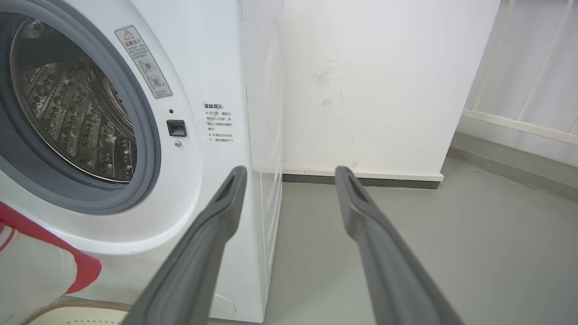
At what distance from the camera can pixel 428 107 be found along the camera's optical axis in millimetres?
814

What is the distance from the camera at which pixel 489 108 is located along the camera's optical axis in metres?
1.223

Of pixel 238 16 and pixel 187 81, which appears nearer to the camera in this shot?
pixel 238 16

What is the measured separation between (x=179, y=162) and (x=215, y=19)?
19.4 cm

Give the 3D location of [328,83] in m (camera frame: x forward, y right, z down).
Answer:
(0.817, 0.146, -0.280)

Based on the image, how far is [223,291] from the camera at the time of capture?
434 mm

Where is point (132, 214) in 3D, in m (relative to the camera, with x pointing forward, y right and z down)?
(0.380, -0.270, 0.096)

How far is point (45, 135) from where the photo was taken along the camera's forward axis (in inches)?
17.13

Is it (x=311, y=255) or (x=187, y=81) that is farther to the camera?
(x=311, y=255)

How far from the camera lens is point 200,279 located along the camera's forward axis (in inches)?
2.51

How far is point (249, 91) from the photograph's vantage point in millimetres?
259

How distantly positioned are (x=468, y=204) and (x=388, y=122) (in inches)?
18.33

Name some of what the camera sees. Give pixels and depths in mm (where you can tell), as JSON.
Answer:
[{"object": "warning label", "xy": [144, 61], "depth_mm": 254}, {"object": "grey floor", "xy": [473, 252], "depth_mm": 673}, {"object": "red-and-white garment", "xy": [40, 266]}, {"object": "railing", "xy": [519, 117], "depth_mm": 1124}, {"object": "white wall", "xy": [370, 81], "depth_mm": 798}, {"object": "basket", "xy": [76, 305], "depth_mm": 390}]

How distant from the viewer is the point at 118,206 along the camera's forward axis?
1.213 feet

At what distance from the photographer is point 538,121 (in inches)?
42.56

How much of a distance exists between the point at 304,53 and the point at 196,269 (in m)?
0.827

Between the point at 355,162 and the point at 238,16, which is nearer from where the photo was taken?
the point at 238,16

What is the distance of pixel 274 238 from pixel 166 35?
58.2 centimetres
